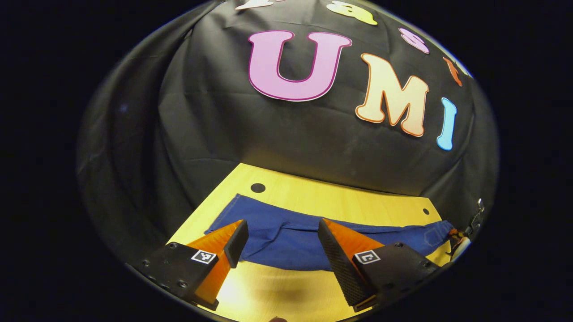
Input: Which is the more distant of the yellow wooden table at x=313, y=192 and pixel x=234, y=104?
Output: yellow wooden table at x=313, y=192
Input: How much farther than pixel x=382, y=253 is pixel x=288, y=251 from the camera, in m?
Output: 0.229
Input: Now find how far the yellow wooden table at x=313, y=192 is from pixel x=253, y=147. In m, please.
Output: 0.310
